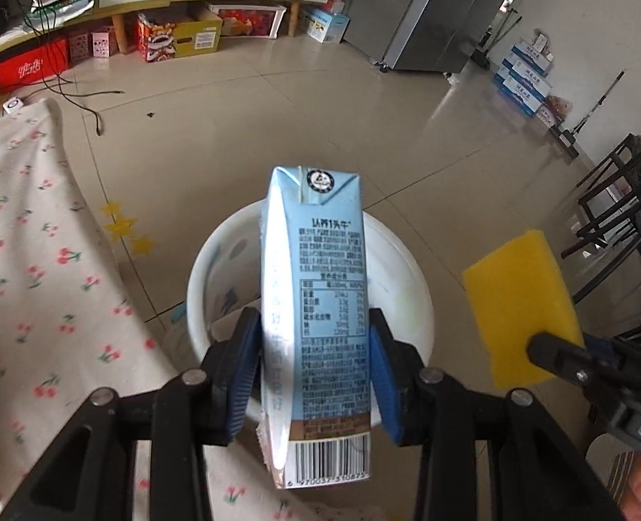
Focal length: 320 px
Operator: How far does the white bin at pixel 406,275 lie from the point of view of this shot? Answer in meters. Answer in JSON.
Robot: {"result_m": 0.263}
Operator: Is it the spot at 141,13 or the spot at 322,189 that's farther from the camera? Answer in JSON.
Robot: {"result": "spot at 141,13"}
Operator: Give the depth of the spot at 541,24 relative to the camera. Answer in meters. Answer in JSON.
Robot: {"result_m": 1.805}
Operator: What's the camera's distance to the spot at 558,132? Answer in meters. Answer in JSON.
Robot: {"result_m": 2.082}
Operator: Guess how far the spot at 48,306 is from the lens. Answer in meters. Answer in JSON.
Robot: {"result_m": 0.138}
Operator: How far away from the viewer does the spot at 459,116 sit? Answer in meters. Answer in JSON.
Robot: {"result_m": 1.292}
